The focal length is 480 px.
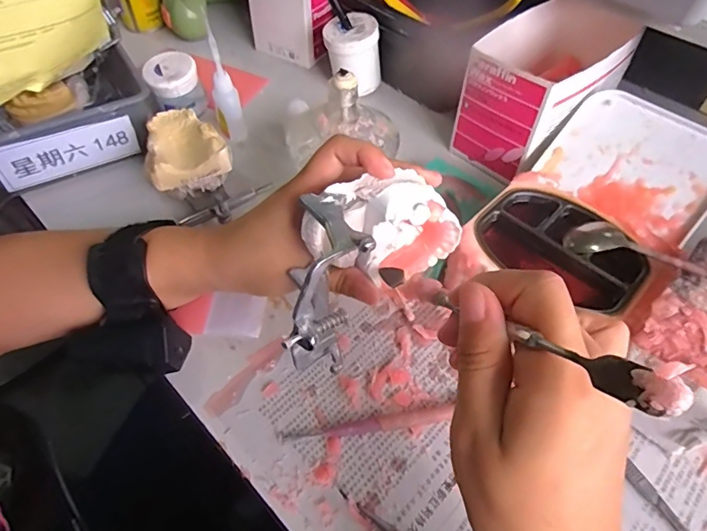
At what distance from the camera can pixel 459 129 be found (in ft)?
1.494

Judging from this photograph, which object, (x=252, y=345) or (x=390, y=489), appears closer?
(x=390, y=489)

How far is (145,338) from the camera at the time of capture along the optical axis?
0.302 meters

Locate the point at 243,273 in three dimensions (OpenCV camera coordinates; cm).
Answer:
(-6.8, 0.5, 29.4)

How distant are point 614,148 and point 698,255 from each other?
0.126m

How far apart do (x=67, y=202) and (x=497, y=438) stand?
444 mm

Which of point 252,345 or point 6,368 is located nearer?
point 252,345

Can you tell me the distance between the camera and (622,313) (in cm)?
30.0

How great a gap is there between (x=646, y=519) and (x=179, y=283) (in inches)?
12.36

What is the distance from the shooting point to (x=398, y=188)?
0.268 metres

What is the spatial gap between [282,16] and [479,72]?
0.255 meters

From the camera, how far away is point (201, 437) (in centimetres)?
65.9

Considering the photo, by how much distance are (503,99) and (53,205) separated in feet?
1.364

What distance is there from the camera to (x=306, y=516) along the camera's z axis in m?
0.275

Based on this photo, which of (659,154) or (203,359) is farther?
(659,154)

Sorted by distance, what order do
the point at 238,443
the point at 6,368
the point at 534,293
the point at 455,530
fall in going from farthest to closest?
the point at 6,368 → the point at 238,443 → the point at 455,530 → the point at 534,293

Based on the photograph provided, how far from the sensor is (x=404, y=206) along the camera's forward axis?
10.38 inches

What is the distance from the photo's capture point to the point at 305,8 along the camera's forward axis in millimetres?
518

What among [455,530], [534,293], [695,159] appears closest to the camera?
[534,293]

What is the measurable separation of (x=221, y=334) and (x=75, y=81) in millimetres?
331

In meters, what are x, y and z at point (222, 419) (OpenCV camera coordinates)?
(-0.084, 0.099, 0.307)

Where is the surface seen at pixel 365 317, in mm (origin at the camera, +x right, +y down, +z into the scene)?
(9, 39, 357)

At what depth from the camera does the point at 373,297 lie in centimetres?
29.2
